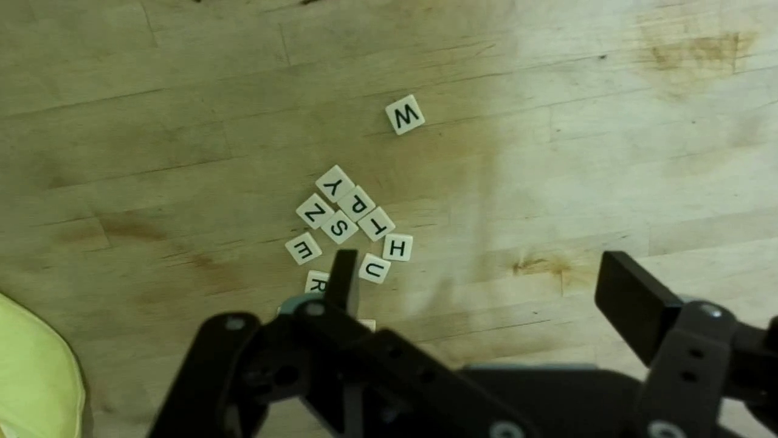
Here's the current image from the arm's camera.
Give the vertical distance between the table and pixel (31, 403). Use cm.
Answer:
4
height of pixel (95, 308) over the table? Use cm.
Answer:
0
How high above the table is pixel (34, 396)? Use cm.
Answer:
4
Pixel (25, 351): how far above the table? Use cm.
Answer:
2
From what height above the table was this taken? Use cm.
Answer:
28
